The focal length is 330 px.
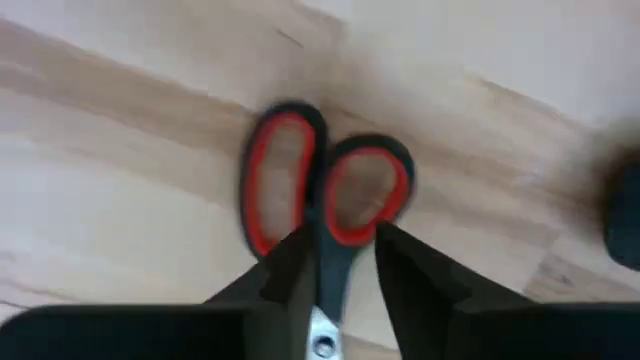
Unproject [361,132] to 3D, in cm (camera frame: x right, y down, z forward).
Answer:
(1.7, -1.9, 12.7)

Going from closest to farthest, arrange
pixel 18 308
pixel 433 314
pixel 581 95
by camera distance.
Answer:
pixel 433 314
pixel 581 95
pixel 18 308

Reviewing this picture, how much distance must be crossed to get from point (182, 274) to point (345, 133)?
0.327 feet

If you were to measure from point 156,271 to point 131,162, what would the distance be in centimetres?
5.2

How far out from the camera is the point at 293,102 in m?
0.125

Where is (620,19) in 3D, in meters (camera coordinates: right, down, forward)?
(0.103, -0.055, 0.110)

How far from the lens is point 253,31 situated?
0.119m

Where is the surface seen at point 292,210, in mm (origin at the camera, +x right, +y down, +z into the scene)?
(-10, 12, 134)

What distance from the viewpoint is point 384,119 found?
0.125m

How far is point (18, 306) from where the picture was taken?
161 millimetres

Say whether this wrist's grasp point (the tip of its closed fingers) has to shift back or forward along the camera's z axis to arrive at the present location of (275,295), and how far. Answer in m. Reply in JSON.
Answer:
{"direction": "back", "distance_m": 0.050}

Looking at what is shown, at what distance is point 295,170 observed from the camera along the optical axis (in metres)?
0.130

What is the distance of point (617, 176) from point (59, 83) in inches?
8.78

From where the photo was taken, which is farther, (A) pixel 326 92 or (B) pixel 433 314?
(A) pixel 326 92

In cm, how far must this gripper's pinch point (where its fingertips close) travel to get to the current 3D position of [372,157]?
3.4

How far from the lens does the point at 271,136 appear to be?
0.129 m

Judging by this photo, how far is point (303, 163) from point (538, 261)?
10.8 centimetres

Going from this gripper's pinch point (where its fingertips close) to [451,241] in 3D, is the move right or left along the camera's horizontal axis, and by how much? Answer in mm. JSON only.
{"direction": "right", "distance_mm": 46}

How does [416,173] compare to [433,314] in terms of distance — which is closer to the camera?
[433,314]

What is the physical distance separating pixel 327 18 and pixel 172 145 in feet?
0.259

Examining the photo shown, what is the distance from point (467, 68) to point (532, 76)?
2.4cm

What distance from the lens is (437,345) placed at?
6.4cm

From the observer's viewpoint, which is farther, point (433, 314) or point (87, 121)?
point (87, 121)

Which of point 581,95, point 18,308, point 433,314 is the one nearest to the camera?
point 433,314

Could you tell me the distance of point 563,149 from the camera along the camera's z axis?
0.123 meters

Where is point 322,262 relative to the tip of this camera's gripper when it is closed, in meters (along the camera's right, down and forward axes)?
(-0.009, 0.014, 0.022)

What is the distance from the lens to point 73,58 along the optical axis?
0.125 metres
